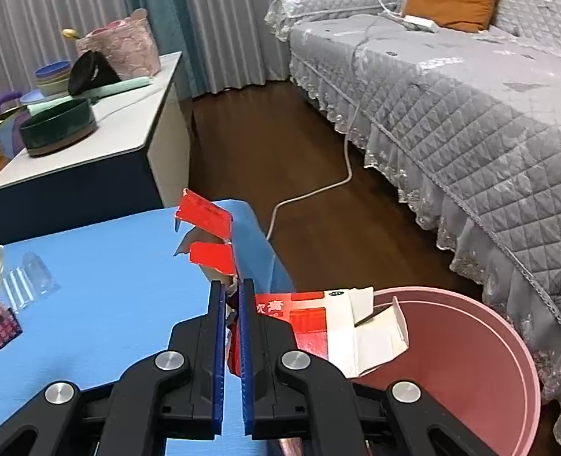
- So which is further, the surface at (73,19) or the surface at (8,390)? Return JSON.
- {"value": "surface at (73,19)"}
- Checking: how far is the surface at (103,96) from my camera right now? Give it in millimeters. Return JSON.
- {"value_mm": 771}
- What distance separates the surface at (150,259) from the camera? Give it in millimeters. Return JSON.
- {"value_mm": 401}
- Can you see whether the surface at (357,224) or the surface at (192,32) is farther from the camera? Return JSON.
- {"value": "surface at (192,32)"}
- The surface at (357,224) from the surface at (69,247), distance? Give it in millimeters. Return JSON.
- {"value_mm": 708}
- How long would a straight line from the surface at (150,259) to the surface at (192,32) be? Give it in millimeters. Return JSON.
- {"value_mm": 1996}
- what depth is the surface at (69,247) at
Give it in millimeters. Return JSON.
- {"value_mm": 438}
- What is the true 3D distance from the surface at (103,96) to the surface at (8,390)? Give it in millimeters. Return JSON.
- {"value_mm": 745}
